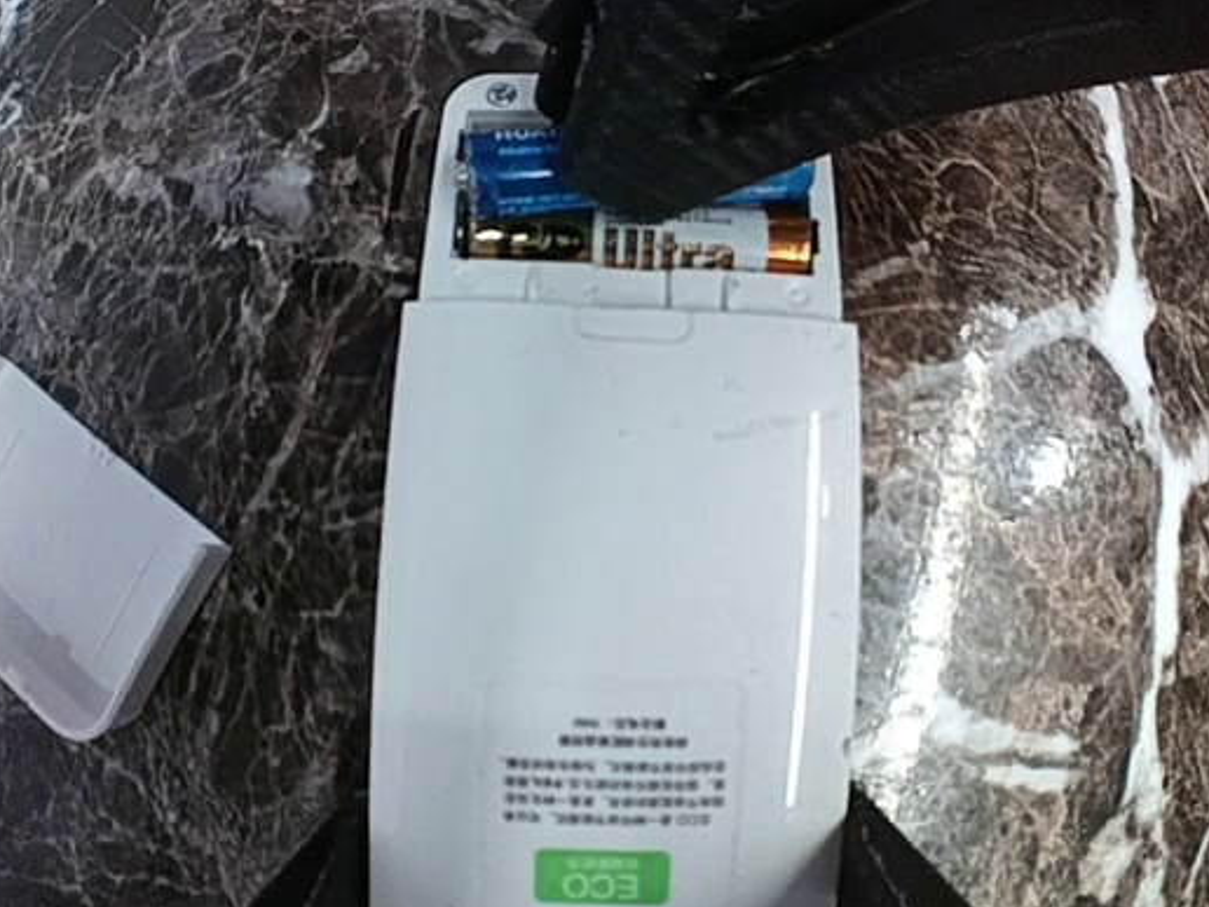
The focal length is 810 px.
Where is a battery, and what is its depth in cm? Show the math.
Location: (753, 240)
Opposite edges: (458, 240), (814, 240)
Size in pixels = 814 - 458 = 356 px
Physical size: about 4.4 cm
Distance from the camera = focal length * physical size / size in pixels = 810 * 4.4 / 356 = 10.0 cm
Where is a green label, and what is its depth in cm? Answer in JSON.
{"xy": [570, 877], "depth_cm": 7.8}
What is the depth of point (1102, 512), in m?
0.10
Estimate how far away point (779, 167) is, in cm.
8.4
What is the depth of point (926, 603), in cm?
10.1
